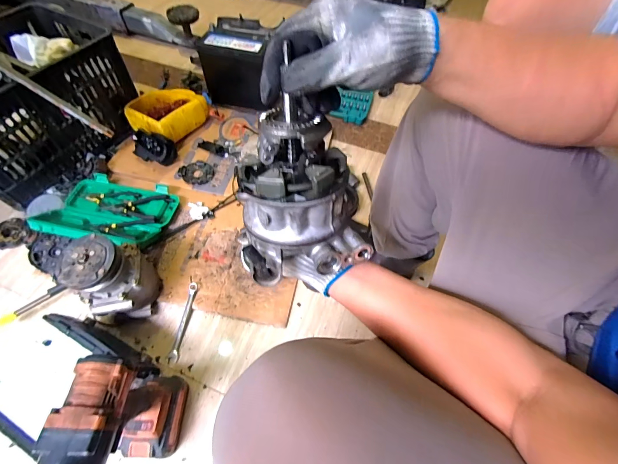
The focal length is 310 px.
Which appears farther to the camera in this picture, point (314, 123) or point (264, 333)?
point (264, 333)

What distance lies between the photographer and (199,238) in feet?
2.696

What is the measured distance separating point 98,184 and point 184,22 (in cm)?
78.9

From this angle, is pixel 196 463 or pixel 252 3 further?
pixel 252 3

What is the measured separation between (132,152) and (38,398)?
69.6 cm

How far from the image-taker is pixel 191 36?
4.243ft

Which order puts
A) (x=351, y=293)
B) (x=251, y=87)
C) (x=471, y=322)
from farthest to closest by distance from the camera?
1. (x=251, y=87)
2. (x=351, y=293)
3. (x=471, y=322)

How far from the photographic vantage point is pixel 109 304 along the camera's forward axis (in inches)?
24.44

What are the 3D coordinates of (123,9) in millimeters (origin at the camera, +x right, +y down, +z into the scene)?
(-767, -916, 1286)

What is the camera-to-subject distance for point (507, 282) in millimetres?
346

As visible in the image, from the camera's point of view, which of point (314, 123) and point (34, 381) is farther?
point (34, 381)

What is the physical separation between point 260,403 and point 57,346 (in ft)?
1.911

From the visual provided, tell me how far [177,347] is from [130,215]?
1.224 feet

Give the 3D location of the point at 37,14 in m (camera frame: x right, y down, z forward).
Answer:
(-0.804, -0.640, 0.920)

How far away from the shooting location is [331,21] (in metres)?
0.241

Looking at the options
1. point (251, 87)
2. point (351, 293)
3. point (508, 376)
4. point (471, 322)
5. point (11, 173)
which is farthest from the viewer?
point (251, 87)

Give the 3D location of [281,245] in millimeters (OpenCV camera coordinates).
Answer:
(-27, 14, 308)

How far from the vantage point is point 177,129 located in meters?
0.959

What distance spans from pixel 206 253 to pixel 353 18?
67.5cm

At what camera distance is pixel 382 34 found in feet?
0.790

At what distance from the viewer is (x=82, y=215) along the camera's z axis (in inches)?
32.47

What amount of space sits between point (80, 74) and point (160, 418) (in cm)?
88.1

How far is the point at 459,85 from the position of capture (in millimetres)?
293
